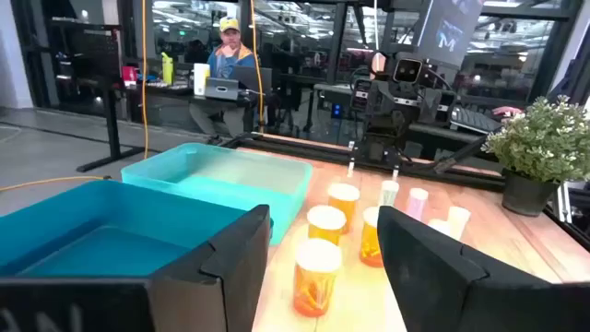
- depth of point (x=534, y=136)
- 0.52 m
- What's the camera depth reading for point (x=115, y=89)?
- 2.29 m
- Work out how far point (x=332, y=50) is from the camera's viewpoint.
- 1.26 m
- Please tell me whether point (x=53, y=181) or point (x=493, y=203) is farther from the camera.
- point (x=53, y=181)
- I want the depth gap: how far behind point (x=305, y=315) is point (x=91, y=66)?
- 1.94 m
